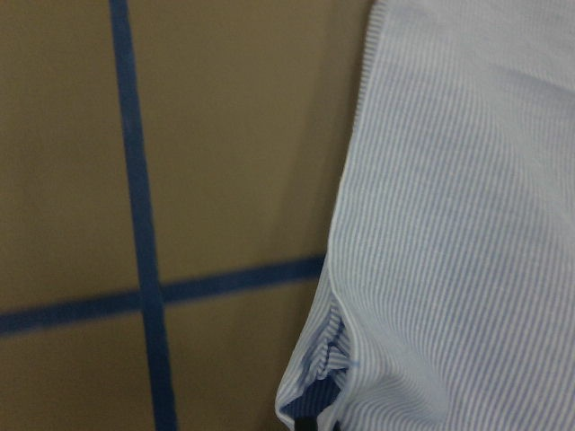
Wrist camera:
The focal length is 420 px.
**Question:** Find the real distance, not the image one, between pixel (509, 220) and pixel (146, 416). Give it in cm. Number only.
**Answer:** 19.1

**Question:** If I drew a straight line from pixel (314, 75) to pixel (537, 403), how long would it be, in cm? Number only.
**Answer:** 18.9

**Question:** What's the distance to pixel (454, 79) from the camera position, in cm? Number only.
**Answer:** 21.7

**Question:** What is the distance between the camera and pixel (509, 220), in cm? Number only.
**Answer:** 20.2

**Question:** what is distance between pixel (76, 81) and pixel (555, 54)
Give it in cm. Number only.
**Answer:** 25.6

**Question:** How far does pixel (537, 403) lie from the point of view of this shot, in cm? Number only.
**Answer:** 18.6

